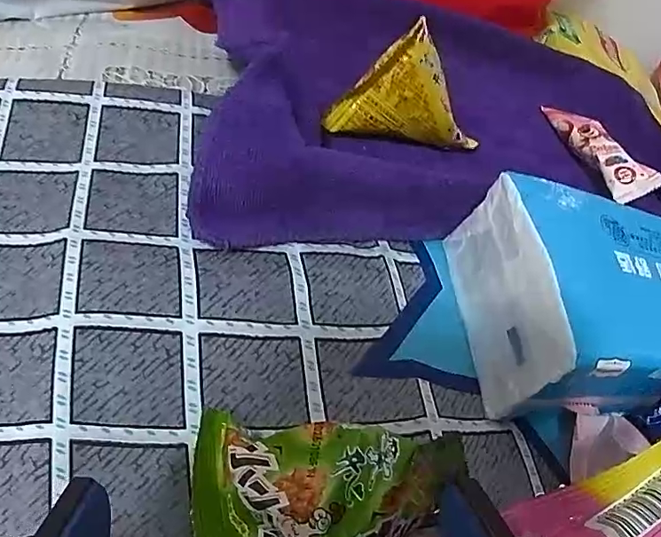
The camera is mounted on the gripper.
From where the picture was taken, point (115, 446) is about 15.0 cm away.
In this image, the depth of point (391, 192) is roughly 21.9 cm.
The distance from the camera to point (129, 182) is 21.6 cm.
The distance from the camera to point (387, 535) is 12.1 cm.
